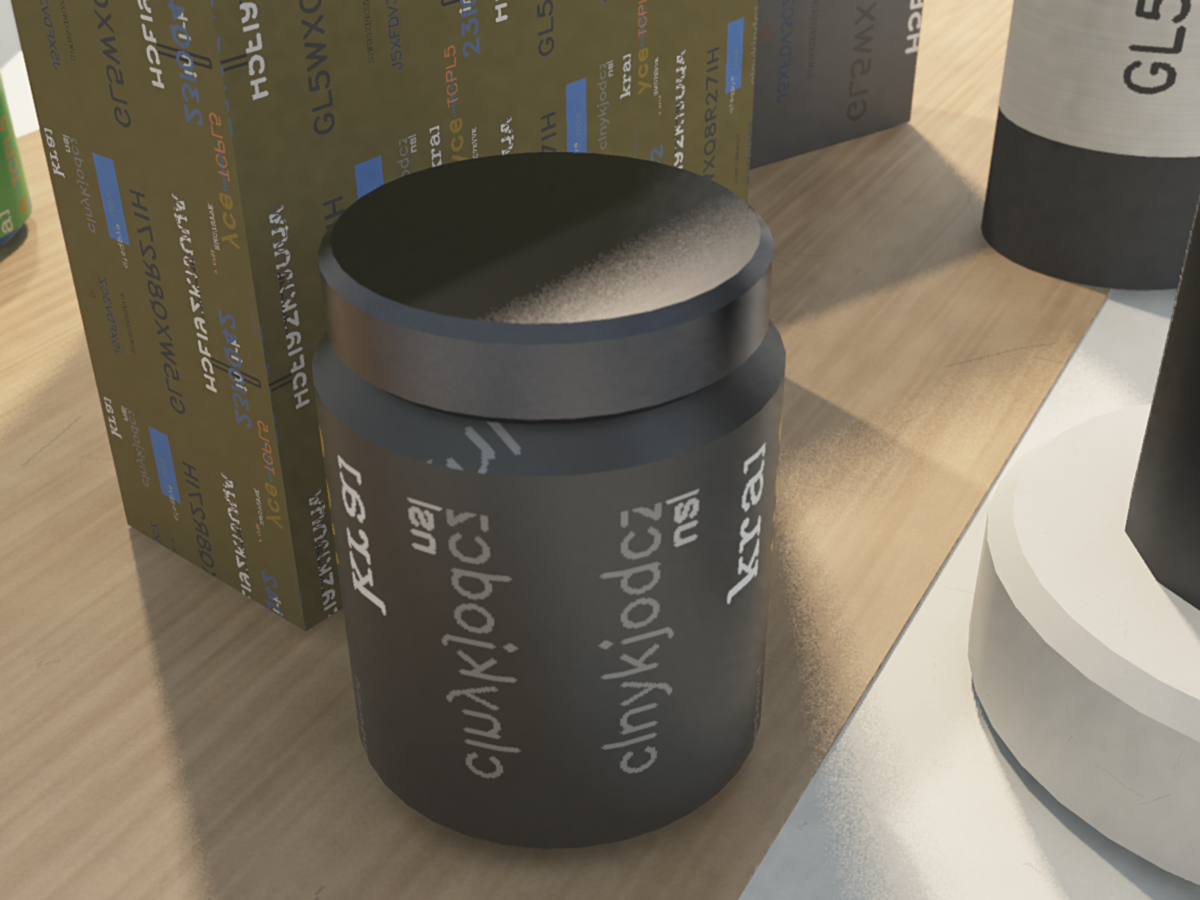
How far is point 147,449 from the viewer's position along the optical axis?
28.9 cm

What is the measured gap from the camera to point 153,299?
0.262m

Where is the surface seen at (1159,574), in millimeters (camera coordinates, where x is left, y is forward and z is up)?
(-93, 235, -21)

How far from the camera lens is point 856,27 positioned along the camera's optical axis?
49.1 cm

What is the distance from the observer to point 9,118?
43.0cm

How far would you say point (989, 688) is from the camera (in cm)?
25.2

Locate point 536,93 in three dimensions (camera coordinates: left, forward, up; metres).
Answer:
(0.012, 0.279, 0.070)

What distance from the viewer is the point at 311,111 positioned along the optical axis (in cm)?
23.6

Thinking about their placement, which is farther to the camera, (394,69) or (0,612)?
(0,612)

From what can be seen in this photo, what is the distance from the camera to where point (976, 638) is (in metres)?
0.260

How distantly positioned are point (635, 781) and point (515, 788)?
0.061 feet

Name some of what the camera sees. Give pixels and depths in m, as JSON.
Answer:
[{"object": "jar", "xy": [552, 488], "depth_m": 0.188}]

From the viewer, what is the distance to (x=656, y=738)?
21.6cm

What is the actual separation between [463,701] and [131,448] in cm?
11.9

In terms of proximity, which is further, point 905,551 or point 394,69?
point 905,551

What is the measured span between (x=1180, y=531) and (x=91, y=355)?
207mm

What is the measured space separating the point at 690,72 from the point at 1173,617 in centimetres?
16.0

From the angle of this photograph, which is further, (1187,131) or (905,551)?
(1187,131)
